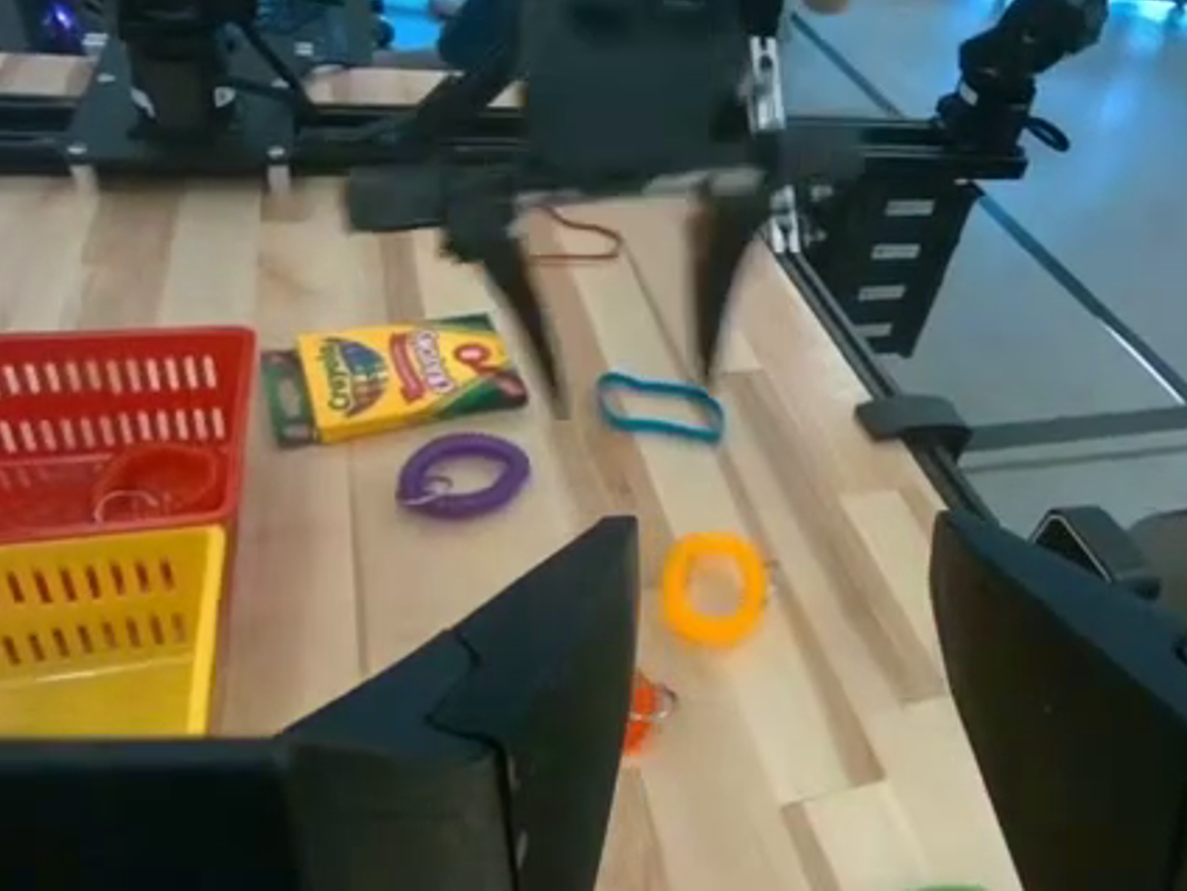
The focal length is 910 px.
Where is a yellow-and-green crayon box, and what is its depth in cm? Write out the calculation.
Position in the image: (368, 382)
Edges: (270, 398), (504, 352)
Apparent size = sqrt((504 - 270)^2 + (398 - 352)^2) = 238 px
Actual size: about 11.2 cm
Distance = focal length * actual size / apparent size = 910 * 11.2 / 238 = 42.8 cm
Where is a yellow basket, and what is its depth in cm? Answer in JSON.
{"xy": [20, 640], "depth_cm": 29.6}
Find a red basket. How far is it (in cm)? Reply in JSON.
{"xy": [15, 438], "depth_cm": 36.7}
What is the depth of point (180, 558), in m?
0.30
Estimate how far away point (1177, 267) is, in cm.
265.0
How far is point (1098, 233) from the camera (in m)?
2.73
